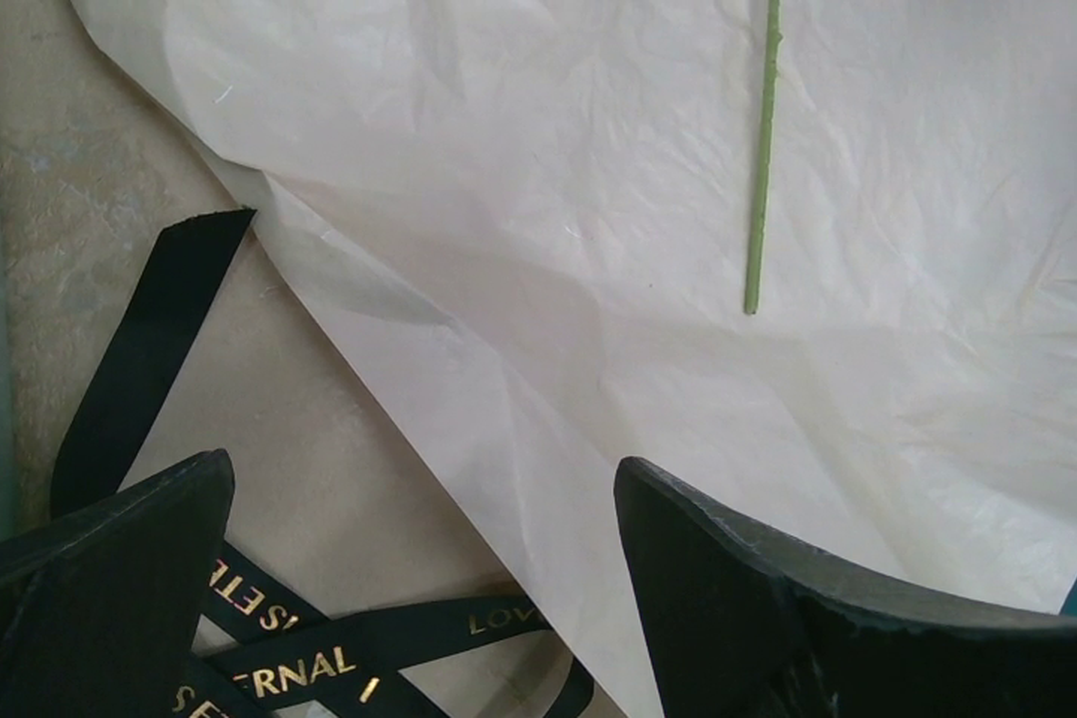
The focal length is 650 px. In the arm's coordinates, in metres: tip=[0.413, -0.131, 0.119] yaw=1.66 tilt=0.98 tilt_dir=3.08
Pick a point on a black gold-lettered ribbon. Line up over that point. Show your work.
Black gold-lettered ribbon: at (307, 657)
Spot straight below the gripper: (372, 458)
Offset right in the picture ≈ -0.023 m
Offset up in the picture ≈ -0.072 m
Picture right, in the arm's axes = (cos(yaw), sin(yaw)) = (cos(1.66), sin(1.66)) = (-0.089, 0.996)
Picture up, in the arm's axes = (-sin(yaw), cos(yaw)) = (-0.996, -0.089)
Move = offset right × picture right + offset up × picture up = -0.023 × (-0.089, 0.996) + (-0.072) × (-0.996, -0.089) = (0.074, -0.016) m
New position = tip + move = (0.413, -0.131) + (0.074, -0.016) = (0.487, -0.147) m
Distance to move = √(0.074² + (-0.016)²) = 0.076 m
Lined up before moving (within 0.02 m)? 0.076 ≥ 0.02, so no
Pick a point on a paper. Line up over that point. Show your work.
Paper: at (495, 142)
Spot straight below the gripper: (372, 458)
Offset right in the picture ≈ 0.048 m
Offset up in the picture ≈ 0.133 m
Picture right, in the arm's axes = (cos(yaw), sin(yaw)) = (cos(1.66), sin(1.66)) = (-0.089, 0.996)
Picture up, in the arm's axes = (-sin(yaw), cos(yaw)) = (-0.996, -0.089)
Move = offset right × picture right + offset up × picture up = 0.048 × (-0.089, 0.996) + 0.133 × (-0.996, -0.089) = (-0.137, 0.036) m
New position = tip + move = (0.413, -0.131) + (-0.137, 0.036) = (0.276, -0.095) m
Distance to move = √((-0.137)² + 0.036²) = 0.142 m
Lined up before moving (within 0.02 m)? 0.142 ≥ 0.02, so no
